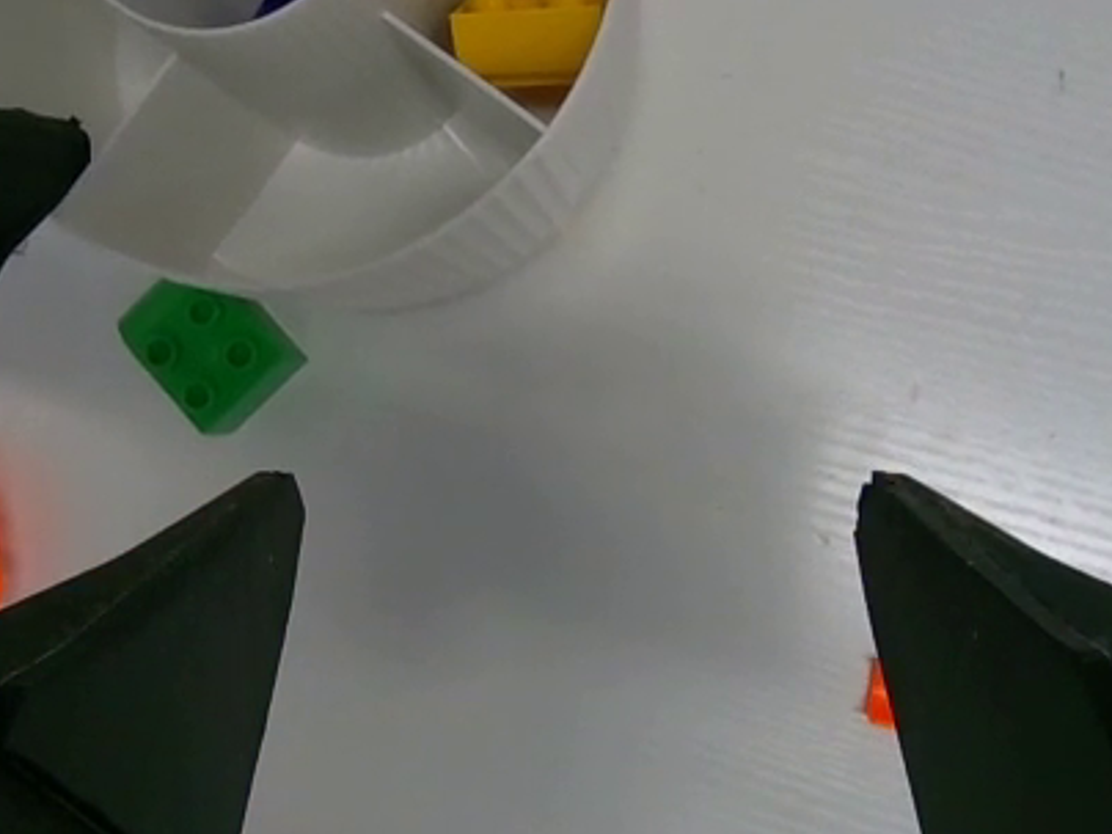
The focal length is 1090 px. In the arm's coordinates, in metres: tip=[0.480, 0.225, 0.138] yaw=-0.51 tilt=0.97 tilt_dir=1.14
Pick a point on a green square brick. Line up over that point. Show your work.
Green square brick: pixel (210, 348)
Spot straight below the gripper: (644, 477)
Gap right in the picture ≈ -0.116 m
Gap up in the picture ≈ 0.036 m
Picture right, in the arm's axes = (cos(yaw), sin(yaw)) = (cos(-0.51), sin(-0.51)) = (0.873, -0.488)
Picture up, in the arm's axes = (-sin(yaw), cos(yaw)) = (0.488, 0.873)
Move = gap right × picture right + gap up × picture up = -0.116 × (0.873, -0.488) + 0.036 × (0.488, 0.873) = (-0.084, 0.088) m
New position = tip + move = (0.480, 0.225) + (-0.084, 0.088) = (0.396, 0.313) m
Distance to move = √((-0.084)² + 0.088²) = 0.122 m
Lined up before moving (within 0.02 m)? 0.122 ≥ 0.02, so no
